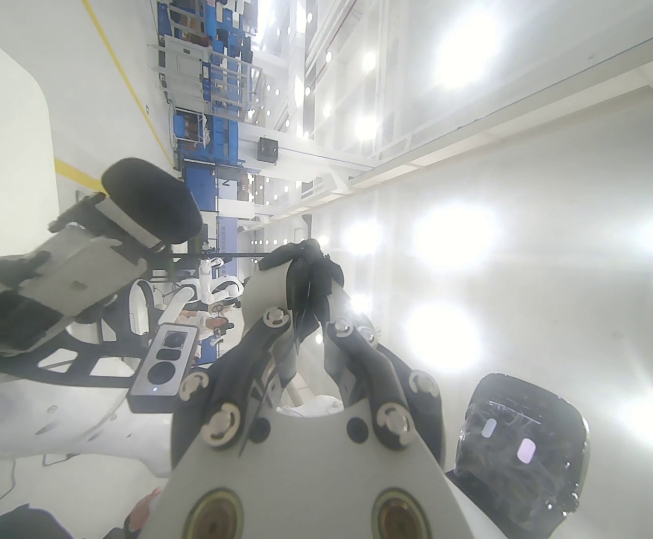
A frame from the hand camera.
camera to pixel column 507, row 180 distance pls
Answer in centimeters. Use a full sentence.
From the viewpoint of this photo, pixel column 507, row 180 is 319.7 centimeters away.
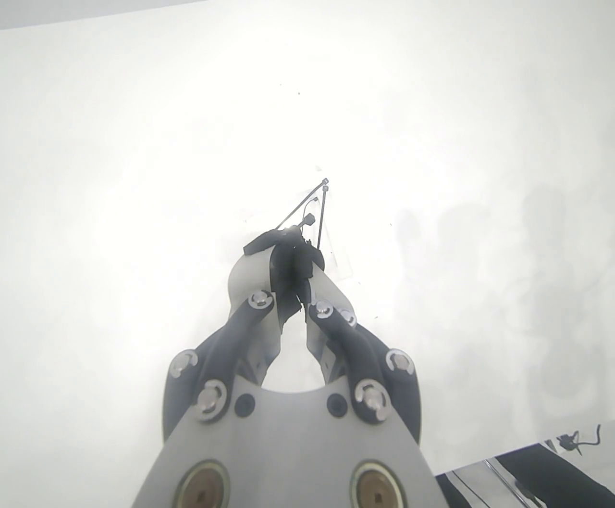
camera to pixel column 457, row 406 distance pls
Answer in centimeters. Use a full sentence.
From the viewpoint of this photo, pixel column 457, row 406 is 27.3 centimeters away.
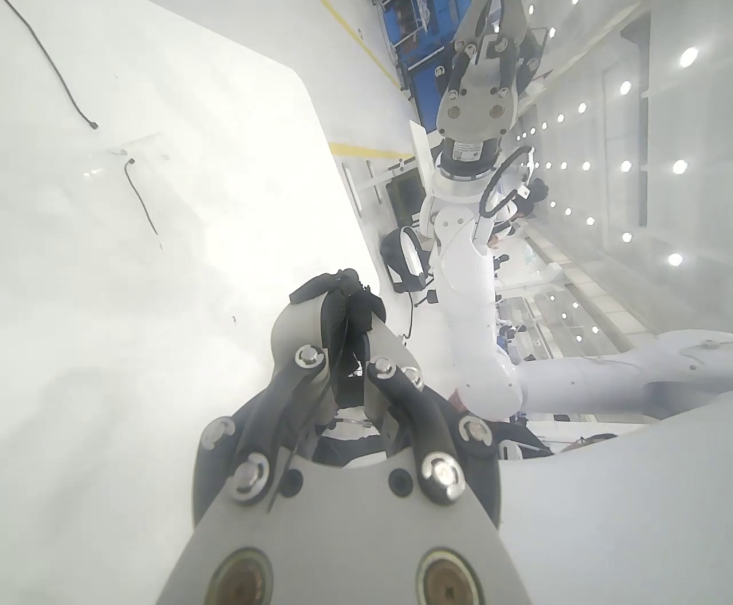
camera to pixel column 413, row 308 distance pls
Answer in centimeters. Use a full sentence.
From the viewpoint of this photo, pixel column 413, row 308 is 312.3 centimeters away.
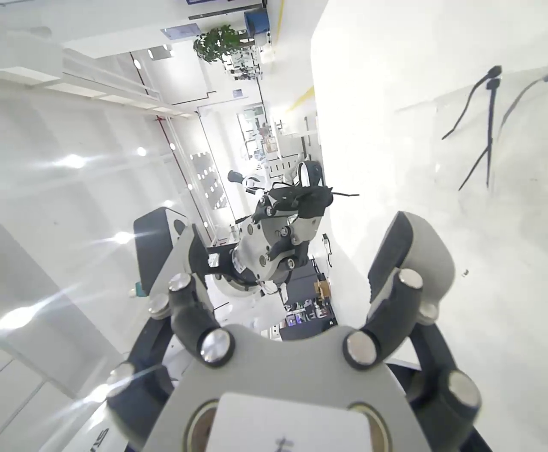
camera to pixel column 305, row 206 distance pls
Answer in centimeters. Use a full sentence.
From the viewpoint of this photo, pixel column 305, row 206 is 16.8 centimeters away.
